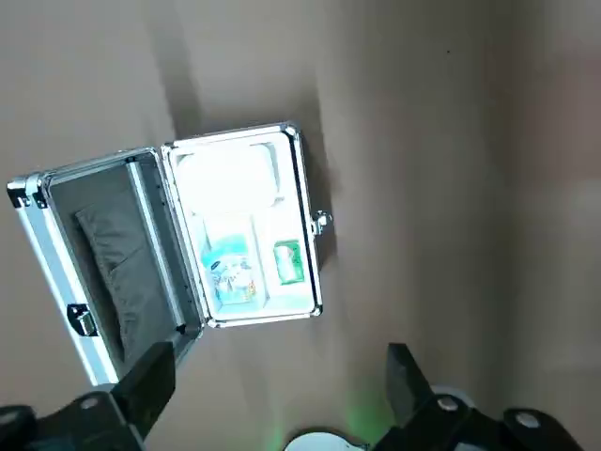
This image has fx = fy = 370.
The case lies at roughly 46.8cm from the camera.
The case is roughly 27.9cm across.
